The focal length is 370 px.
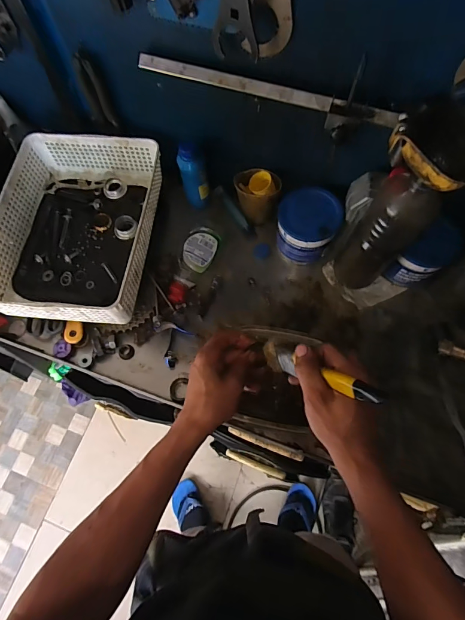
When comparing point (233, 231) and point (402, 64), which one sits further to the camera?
point (233, 231)

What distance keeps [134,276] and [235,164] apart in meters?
0.290

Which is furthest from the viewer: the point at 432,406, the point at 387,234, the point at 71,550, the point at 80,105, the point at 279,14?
the point at 80,105

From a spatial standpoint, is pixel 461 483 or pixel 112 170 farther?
pixel 112 170

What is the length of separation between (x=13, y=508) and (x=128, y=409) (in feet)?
2.716

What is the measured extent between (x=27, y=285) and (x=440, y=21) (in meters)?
0.672

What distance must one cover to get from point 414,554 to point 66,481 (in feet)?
4.341

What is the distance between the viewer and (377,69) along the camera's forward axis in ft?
1.441

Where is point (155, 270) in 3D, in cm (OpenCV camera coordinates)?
(-14.3, -7.3, 67.9)

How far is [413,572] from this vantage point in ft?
1.100

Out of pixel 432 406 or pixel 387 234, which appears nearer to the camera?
pixel 387 234

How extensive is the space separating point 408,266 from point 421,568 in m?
0.418

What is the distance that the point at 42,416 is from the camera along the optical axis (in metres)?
1.421

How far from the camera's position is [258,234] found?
69.6cm

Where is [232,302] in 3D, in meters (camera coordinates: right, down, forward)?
(0.000, -0.014, 0.676)

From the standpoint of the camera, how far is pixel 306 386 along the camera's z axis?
1.310 ft

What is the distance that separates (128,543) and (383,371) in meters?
0.439

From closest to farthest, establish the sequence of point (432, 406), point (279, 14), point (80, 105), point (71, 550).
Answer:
point (71, 550) → point (279, 14) → point (432, 406) → point (80, 105)

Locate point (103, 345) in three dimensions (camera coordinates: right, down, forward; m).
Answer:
(-0.217, 0.058, 0.615)

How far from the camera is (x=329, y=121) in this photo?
1.574 ft

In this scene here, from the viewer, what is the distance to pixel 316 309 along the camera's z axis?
0.656 meters

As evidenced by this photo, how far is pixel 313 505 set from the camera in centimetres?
124.7

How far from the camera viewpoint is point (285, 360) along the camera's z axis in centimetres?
46.4
